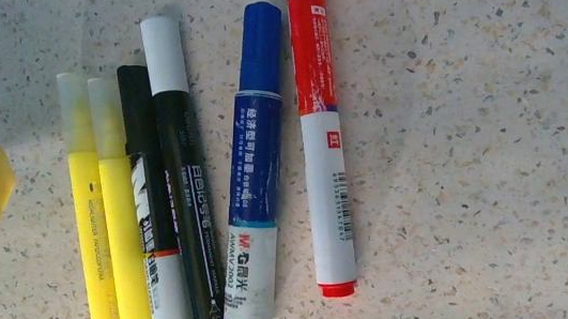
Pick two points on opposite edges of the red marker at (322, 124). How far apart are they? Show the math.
Actual size ≈ 1.4 cm
Edges: (300, 127), (339, 123)
Apparent size = √((339 - 300)² + (127 - 123)²) = 39 px
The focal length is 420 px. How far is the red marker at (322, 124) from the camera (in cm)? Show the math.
Distance from the camera = focal length × actual size / apparent size = 420 × 1.4 / 39 = 15.1 cm
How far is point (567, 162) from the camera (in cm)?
14.6
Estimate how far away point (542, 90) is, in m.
0.147
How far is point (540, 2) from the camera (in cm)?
14.5
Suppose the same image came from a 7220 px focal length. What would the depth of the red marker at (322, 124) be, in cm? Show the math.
Distance from the camera = focal length × actual size / apparent size = 7220 × 1.4 / 39 = 259.2 cm
